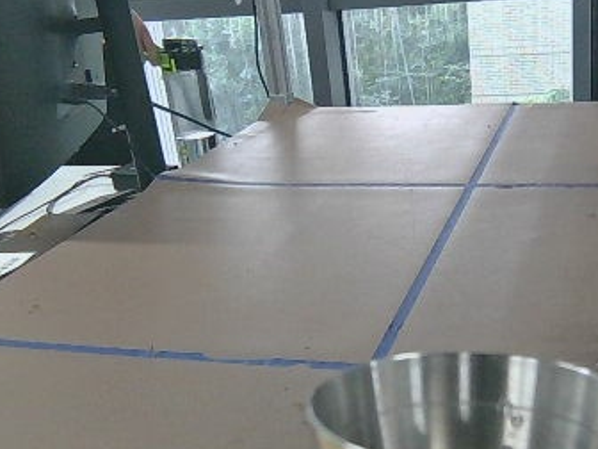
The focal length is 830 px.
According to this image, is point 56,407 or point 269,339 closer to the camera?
point 56,407

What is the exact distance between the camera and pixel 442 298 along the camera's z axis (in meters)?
0.67

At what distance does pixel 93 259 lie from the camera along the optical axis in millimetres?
846

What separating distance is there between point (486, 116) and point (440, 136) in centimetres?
12.1

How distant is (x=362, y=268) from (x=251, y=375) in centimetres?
19.1

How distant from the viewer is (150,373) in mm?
613

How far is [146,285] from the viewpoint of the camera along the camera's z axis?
2.516ft

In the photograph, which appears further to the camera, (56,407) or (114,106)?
(114,106)

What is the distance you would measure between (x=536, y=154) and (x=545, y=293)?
400mm

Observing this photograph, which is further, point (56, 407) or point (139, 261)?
point (139, 261)

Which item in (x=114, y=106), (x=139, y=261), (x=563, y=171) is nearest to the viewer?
(x=139, y=261)

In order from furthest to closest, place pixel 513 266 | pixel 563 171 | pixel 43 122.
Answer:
pixel 43 122 → pixel 563 171 → pixel 513 266

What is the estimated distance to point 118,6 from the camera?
1.10m

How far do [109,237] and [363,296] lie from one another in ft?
1.10

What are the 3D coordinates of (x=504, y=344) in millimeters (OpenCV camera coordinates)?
(148, 87, 581)

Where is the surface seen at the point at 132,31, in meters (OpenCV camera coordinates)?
(-0.214, -0.252, 1.126)

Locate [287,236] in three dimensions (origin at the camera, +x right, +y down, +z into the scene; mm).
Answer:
(-11, 12, 840)

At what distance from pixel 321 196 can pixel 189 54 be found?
1.604ft

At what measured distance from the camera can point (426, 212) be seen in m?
0.86

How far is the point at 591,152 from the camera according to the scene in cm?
98.3

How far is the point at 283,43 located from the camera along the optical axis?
1332 millimetres

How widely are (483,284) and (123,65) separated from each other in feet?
2.08

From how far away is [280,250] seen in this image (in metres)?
0.81
